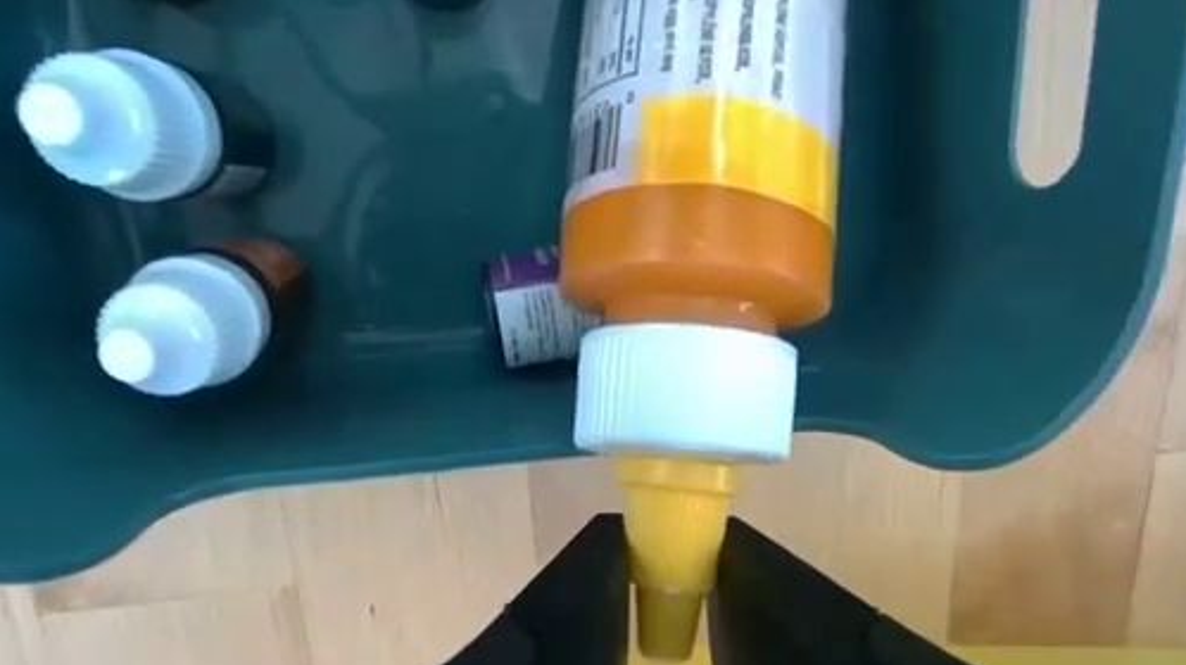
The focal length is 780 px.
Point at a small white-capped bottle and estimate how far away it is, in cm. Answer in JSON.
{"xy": [124, 124], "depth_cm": 8.8}
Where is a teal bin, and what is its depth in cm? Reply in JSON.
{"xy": [15, 461], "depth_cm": 9.4}
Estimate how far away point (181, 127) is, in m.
0.09
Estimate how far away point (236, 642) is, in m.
0.15
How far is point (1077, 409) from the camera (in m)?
0.10
